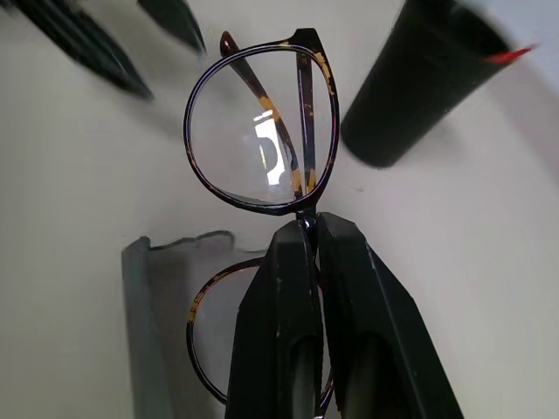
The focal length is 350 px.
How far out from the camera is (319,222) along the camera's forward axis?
0.090m

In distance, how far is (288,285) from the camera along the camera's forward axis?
0.066 meters

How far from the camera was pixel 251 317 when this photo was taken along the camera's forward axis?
0.211 feet

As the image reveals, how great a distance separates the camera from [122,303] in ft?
0.496

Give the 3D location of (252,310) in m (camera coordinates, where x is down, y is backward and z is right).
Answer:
(0.019, -0.066, -0.004)

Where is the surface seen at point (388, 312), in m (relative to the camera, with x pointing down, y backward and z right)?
(0.019, -0.062, 0.020)

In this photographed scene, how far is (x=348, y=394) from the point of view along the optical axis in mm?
66

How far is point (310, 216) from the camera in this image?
0.327 feet

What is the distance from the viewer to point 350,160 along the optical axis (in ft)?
0.932

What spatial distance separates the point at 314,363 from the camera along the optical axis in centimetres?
6.1

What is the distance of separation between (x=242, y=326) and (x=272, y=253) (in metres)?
0.018

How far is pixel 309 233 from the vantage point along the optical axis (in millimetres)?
93

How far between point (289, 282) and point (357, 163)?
23.3 cm

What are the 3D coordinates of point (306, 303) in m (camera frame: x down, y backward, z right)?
(0.017, -0.063, 0.006)
